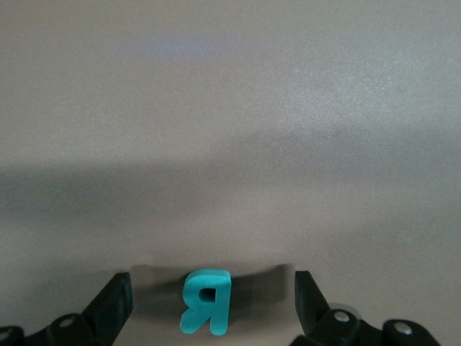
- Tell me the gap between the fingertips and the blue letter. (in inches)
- 0.8 inches
